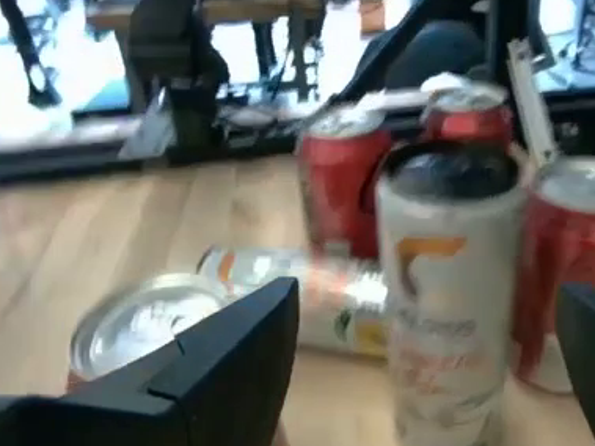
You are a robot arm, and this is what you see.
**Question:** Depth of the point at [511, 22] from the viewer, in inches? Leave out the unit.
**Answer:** 20.6

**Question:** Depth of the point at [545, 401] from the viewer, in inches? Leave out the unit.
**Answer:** 10.4

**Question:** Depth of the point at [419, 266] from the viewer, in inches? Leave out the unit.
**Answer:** 7.5

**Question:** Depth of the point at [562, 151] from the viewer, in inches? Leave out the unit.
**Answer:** 23.1

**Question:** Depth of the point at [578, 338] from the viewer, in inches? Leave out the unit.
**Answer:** 3.5

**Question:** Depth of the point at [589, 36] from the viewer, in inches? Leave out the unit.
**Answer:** 126.5

